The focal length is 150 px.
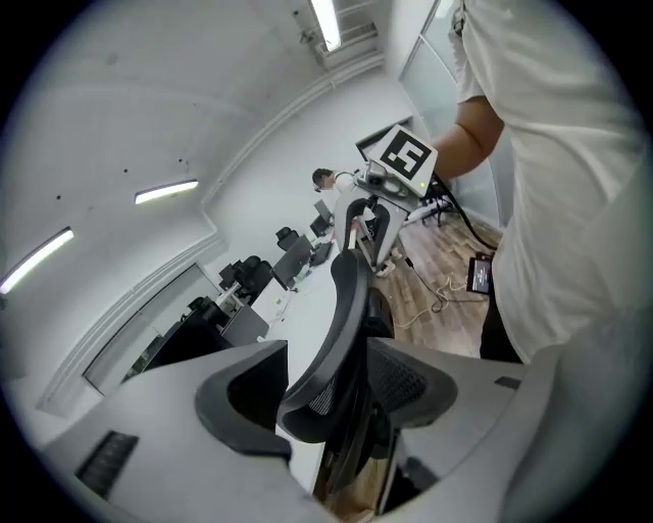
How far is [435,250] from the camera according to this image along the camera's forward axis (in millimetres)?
1872

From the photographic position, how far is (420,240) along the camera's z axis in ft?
7.35

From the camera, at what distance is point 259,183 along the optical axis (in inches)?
121.32

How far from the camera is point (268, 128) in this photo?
2.33 m

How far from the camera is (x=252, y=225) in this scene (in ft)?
11.90

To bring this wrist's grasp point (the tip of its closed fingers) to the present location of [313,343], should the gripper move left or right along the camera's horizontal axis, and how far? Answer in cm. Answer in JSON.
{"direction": "left", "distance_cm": 8.3}

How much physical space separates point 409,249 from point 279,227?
2.87 metres

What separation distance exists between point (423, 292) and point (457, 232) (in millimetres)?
1176

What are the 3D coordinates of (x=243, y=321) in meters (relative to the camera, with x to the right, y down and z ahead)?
(-0.541, 0.378, 0.866)

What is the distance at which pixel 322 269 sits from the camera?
4.635ft

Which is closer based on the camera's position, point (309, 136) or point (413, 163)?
point (413, 163)

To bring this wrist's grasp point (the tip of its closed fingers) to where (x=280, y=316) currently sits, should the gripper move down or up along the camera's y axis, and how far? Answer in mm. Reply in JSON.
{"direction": "down", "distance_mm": 362}

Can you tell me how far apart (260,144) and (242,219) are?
73.01 inches

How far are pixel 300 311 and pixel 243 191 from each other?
11.489 ft

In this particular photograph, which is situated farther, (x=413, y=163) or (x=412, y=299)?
(x=412, y=299)

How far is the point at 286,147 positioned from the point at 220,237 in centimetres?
309.9

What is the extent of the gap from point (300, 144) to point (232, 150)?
162.0 cm

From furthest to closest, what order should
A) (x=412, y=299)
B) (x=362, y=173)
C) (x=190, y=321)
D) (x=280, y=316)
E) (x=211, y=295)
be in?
(x=211, y=295) > (x=412, y=299) > (x=280, y=316) > (x=190, y=321) > (x=362, y=173)

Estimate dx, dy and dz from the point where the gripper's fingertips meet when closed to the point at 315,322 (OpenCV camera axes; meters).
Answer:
(-0.082, 0.300, 0.748)

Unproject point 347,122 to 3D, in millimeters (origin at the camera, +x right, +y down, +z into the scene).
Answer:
(356, -2627, 2275)

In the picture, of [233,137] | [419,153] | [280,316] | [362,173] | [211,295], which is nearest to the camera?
[419,153]

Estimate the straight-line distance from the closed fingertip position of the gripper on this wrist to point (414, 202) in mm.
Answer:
208

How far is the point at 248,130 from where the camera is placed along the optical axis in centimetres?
241.9

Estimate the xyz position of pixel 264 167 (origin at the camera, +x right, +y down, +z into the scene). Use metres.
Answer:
(-1.385, -2.068, 2.886)

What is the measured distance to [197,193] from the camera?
3.28m

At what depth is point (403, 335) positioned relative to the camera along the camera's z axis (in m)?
1.28

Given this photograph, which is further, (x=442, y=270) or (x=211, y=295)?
(x=211, y=295)
